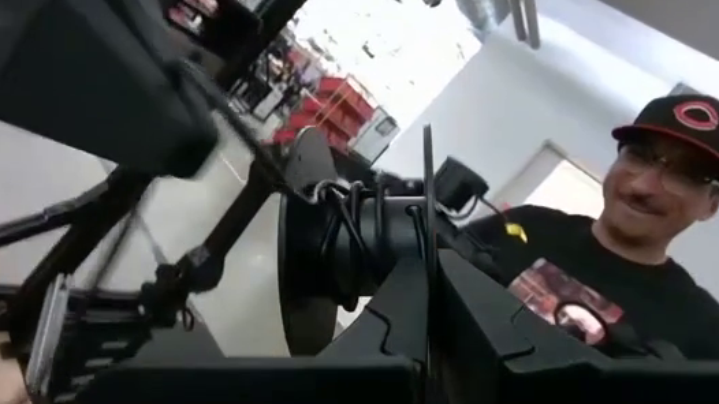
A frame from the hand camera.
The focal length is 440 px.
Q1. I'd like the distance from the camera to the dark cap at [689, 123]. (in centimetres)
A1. 55.6 cm

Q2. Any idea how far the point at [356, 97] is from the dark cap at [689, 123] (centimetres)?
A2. 439.3 cm

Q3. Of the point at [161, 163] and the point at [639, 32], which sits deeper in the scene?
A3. the point at [639, 32]

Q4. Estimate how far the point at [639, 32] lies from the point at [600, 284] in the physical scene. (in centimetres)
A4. 337.6 cm

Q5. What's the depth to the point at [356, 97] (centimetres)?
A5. 480.0 cm

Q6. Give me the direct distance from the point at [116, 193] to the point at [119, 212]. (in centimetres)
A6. 3.1 cm

